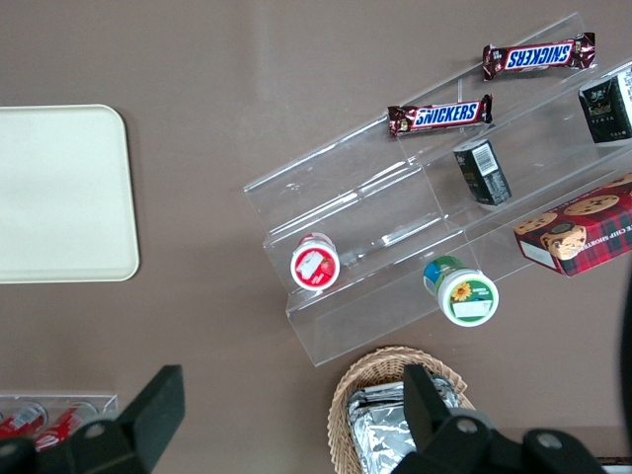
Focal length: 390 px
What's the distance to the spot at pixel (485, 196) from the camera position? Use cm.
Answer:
45.2 centimeters
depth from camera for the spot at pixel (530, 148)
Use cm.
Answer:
53.9 centimeters
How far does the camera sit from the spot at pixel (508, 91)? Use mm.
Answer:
528 millimeters
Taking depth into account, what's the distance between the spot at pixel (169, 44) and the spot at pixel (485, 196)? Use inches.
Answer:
17.7 inches
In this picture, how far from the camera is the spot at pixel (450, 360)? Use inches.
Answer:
23.7 inches
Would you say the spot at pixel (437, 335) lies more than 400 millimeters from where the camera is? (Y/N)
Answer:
Y
